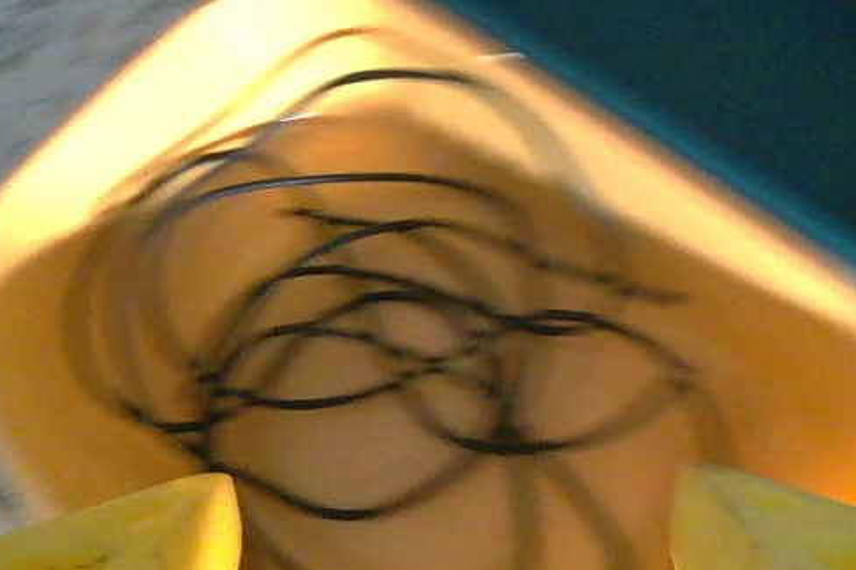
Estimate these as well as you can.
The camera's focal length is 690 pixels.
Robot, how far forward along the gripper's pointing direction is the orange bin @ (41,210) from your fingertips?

The orange bin @ (41,210) is 12.4 centimeters ahead.

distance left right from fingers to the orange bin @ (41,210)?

About 12.5 centimeters to the left.

